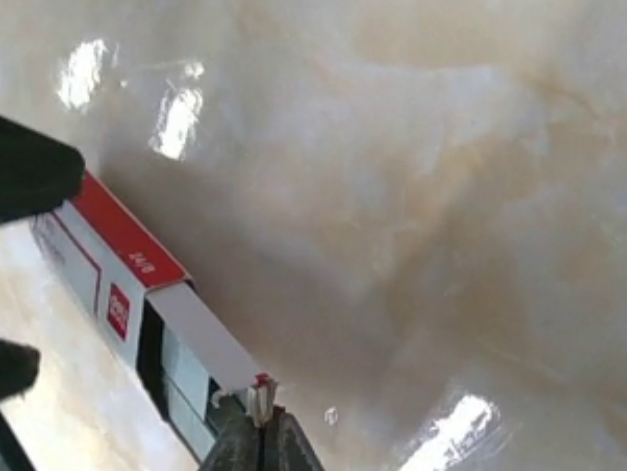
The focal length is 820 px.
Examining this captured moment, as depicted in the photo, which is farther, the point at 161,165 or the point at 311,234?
the point at 161,165

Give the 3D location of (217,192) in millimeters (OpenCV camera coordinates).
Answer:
(-22, -9, 184)

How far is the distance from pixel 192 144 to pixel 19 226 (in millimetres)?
103

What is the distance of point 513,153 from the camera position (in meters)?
0.129

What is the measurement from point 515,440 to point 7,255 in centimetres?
19.6

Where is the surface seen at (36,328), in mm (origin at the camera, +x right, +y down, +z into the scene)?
(-94, 32, 273)

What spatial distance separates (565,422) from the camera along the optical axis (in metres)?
0.132

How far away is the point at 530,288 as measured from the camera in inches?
5.20

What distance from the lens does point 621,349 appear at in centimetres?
12.3

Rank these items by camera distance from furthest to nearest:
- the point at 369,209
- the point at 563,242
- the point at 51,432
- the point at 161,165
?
the point at 51,432, the point at 161,165, the point at 369,209, the point at 563,242

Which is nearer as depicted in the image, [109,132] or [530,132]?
[530,132]

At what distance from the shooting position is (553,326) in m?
0.130

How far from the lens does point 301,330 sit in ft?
0.572

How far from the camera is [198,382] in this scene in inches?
6.14

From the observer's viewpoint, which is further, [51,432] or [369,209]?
[51,432]

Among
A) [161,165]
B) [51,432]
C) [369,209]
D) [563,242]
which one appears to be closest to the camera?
[563,242]

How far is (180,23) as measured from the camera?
0.593ft

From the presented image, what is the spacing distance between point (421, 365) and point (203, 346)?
42 millimetres

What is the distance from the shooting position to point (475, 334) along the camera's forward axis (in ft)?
0.464

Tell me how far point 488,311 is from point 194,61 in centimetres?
8.5

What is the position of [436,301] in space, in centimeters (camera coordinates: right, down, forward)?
(2.2, 1.2, 14.6)

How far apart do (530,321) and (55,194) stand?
0.294 ft

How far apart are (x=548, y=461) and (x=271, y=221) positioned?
74 mm
